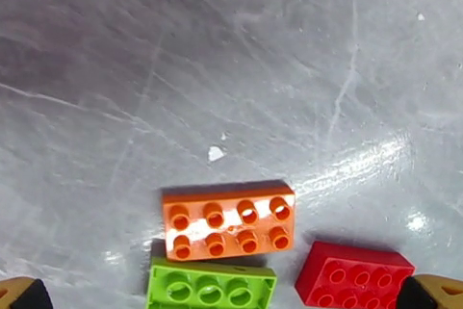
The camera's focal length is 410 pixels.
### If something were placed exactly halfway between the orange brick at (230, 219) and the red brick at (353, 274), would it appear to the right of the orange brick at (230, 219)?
yes

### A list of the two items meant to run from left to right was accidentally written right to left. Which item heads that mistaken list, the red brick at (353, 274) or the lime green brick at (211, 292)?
the red brick

